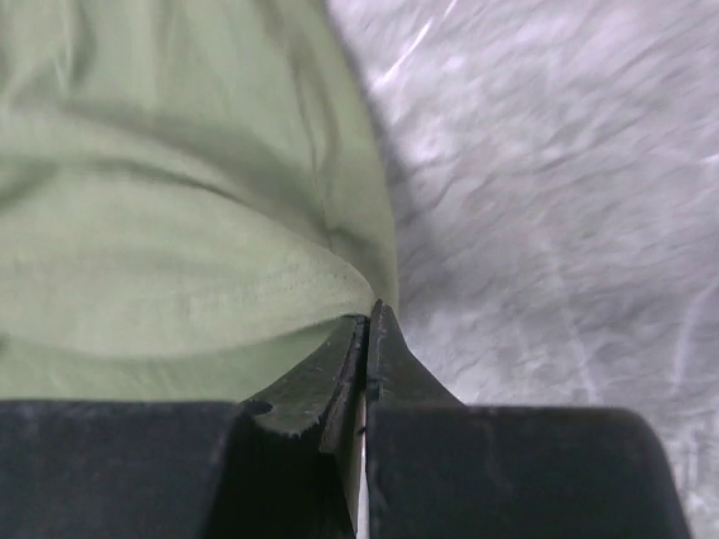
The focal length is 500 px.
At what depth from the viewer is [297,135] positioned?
0.238 m

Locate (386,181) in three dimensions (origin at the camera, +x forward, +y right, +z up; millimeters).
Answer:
(235, 13, 41)

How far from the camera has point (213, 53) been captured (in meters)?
0.247

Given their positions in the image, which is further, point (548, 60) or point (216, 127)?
point (216, 127)

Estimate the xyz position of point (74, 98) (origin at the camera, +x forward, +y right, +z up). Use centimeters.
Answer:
(27.0, -15.2, 9.1)

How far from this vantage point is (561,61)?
21.1 cm

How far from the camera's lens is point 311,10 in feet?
0.763

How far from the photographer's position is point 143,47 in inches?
10.11

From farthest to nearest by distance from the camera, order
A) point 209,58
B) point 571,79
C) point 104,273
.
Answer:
point 104,273
point 209,58
point 571,79

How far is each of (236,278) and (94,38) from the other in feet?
0.487

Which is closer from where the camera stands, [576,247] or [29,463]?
[29,463]

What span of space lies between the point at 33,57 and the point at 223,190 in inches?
5.22

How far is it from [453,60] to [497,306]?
114mm

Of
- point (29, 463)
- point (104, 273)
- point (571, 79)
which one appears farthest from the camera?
point (104, 273)

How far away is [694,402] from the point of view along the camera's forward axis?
210 millimetres

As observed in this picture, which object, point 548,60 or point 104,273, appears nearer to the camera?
point 548,60

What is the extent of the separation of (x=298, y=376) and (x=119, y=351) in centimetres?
21.4

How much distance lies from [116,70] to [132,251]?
9.5 cm

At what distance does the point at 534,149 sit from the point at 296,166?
0.365 ft

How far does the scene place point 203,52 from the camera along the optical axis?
9.79 inches

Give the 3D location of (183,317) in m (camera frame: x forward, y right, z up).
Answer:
(0.262, -0.090, -0.025)

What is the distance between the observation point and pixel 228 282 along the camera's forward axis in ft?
0.835

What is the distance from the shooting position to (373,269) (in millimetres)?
231
